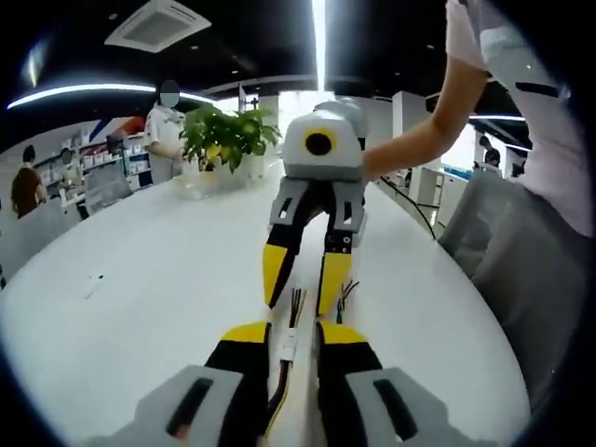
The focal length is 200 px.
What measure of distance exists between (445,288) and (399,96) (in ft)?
18.498

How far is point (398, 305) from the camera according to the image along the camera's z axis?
0.189 m

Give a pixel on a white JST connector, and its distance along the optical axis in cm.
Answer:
(289, 345), 15.2 cm

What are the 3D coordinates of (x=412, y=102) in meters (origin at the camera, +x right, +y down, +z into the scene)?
(3.004, -3.351, 3.650)

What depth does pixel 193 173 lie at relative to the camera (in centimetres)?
66.9

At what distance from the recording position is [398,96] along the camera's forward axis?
382.0 centimetres

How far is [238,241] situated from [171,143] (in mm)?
1255

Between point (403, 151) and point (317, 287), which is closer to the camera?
point (317, 287)

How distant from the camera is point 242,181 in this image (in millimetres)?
673

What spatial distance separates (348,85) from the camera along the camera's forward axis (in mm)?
4113

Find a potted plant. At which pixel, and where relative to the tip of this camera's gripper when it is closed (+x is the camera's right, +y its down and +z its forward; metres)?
(228,135), offset (-0.225, -0.369, 0.446)

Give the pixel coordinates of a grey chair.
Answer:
(521,279)

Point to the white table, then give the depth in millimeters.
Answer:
(149,279), 217 millimeters

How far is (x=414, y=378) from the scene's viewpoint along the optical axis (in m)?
0.107

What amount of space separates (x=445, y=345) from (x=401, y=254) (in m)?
0.176

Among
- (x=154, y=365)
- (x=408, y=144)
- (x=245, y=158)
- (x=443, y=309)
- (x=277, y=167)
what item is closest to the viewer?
(x=154, y=365)

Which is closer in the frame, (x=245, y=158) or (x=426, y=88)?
(x=245, y=158)

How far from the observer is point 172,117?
43.20 inches

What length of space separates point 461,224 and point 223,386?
0.415m

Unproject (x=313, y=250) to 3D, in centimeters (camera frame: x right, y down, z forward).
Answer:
(2.5, 3.0, 30.1)

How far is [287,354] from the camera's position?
14.3cm
